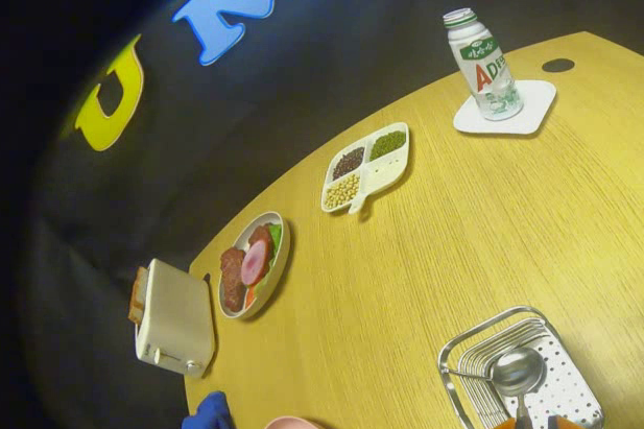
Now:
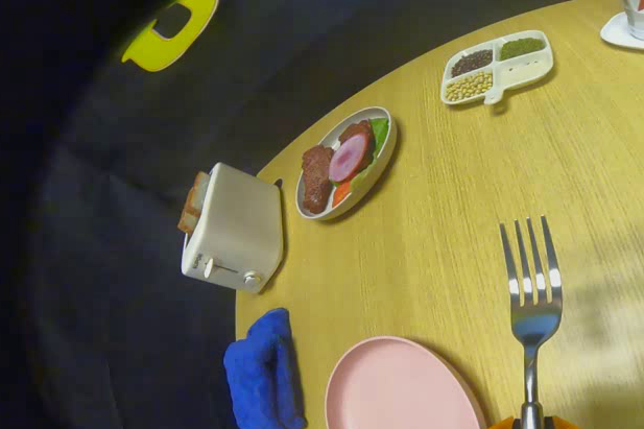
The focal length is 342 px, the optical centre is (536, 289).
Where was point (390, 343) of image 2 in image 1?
[292, 422]
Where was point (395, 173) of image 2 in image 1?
[289, 279]
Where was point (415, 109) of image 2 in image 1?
[306, 212]
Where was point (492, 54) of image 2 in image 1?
[363, 154]
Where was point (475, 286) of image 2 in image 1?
[348, 377]
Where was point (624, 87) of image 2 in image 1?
[463, 181]
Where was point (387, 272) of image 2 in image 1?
[289, 366]
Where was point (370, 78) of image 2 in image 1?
[276, 174]
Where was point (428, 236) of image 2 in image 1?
[314, 335]
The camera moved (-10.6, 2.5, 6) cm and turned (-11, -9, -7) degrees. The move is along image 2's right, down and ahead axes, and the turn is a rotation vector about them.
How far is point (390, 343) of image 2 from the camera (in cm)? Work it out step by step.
Same point in image 1: (292, 422)
Lens distortion: too large to triangulate
Estimated depth ≈ 29.0 cm
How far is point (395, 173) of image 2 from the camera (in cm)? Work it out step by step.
Same point in image 1: (289, 279)
Lens distortion: too large to triangulate
Estimated depth ≈ 39.0 cm
